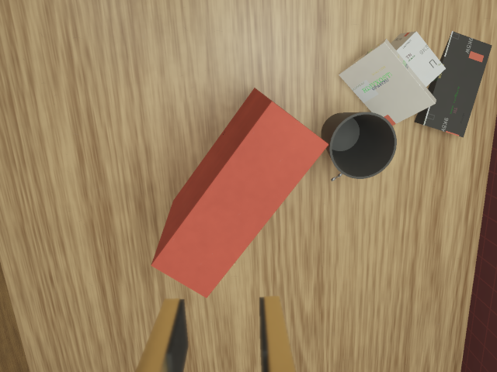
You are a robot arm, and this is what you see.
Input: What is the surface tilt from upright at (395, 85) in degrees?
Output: 49 deg
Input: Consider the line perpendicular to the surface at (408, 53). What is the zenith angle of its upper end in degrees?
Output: 0 deg
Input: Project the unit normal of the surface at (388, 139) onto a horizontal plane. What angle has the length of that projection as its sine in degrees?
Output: 82 deg
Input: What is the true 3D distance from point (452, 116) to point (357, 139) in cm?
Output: 14 centimetres
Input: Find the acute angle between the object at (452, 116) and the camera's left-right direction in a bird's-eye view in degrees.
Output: 73 deg
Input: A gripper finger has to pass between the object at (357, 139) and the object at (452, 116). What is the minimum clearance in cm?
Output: 8 centimetres
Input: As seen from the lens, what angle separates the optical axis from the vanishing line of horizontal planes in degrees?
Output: 72 deg
